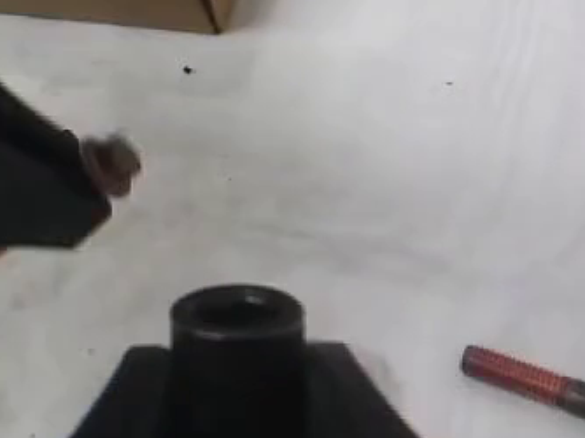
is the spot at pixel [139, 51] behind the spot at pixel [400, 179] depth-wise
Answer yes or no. yes
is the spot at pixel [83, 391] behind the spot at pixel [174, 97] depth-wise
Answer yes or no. no
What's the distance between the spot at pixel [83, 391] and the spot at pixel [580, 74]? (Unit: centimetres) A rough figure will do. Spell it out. twenty centimetres
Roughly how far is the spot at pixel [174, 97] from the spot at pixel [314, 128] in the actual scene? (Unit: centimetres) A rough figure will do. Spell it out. six centimetres
